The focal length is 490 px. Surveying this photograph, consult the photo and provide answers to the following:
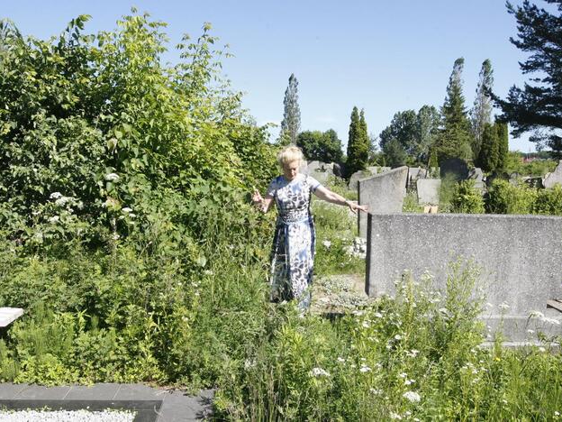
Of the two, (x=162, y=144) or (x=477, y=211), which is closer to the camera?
(x=162, y=144)

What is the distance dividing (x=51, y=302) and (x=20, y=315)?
300mm

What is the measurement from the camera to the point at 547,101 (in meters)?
26.4

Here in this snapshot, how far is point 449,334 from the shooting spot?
11.9 feet

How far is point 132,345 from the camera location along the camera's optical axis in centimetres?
389

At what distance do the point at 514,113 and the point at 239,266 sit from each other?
2640 cm

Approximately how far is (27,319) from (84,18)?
3.60 meters

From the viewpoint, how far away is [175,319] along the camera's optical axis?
12.4 feet

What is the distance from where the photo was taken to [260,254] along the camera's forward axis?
5.07m

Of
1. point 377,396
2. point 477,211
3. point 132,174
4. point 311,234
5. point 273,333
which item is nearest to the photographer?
point 377,396

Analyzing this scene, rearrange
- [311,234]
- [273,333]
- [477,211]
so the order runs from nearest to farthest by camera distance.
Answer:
[273,333], [311,234], [477,211]

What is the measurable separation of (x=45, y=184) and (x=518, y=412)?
4.91 meters

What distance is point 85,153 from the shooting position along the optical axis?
558 centimetres

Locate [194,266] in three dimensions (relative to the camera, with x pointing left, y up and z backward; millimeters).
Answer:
(840, -540, -4755)

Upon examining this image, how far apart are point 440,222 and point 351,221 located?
5898 mm

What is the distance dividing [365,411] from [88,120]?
4934 millimetres

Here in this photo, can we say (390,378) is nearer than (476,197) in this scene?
Yes

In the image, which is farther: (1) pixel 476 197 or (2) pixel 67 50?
(1) pixel 476 197

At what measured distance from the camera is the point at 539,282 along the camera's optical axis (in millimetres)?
4807

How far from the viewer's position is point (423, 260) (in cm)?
472

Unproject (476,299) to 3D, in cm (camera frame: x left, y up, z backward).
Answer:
(-164, -74, -420)

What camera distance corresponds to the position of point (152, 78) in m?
5.54

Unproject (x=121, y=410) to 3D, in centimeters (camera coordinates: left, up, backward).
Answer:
(110, -138, -334)
